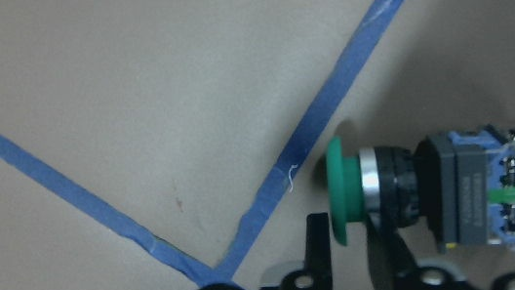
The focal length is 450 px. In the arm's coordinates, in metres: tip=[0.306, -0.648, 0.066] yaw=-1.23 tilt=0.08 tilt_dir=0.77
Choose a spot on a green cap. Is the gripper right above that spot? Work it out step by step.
Green cap: at (343, 170)
Going straight down, the gripper lands at: (348, 226)
Offset right in the picture ≈ -0.002 m
Offset up in the picture ≈ 0.022 m
Picture right, in the arm's axes = (cos(yaw), sin(yaw)) = (cos(-1.23), sin(-1.23)) = (0.334, -0.942)
Picture up, in the arm's axes = (-sin(yaw), cos(yaw)) = (0.942, 0.334)
Move = offset right · picture right + offset up · picture up = -0.002 · (0.334, -0.942) + 0.022 · (0.942, 0.334) = (0.020, 0.009) m
Target = tip + move = (0.306, -0.648) + (0.020, 0.009) = (0.326, -0.639) m
Distance to move = √(0.020² + 0.009²) = 0.022 m
Lined up (within 0.02 m)? 0.022 ≥ 0.02, so no
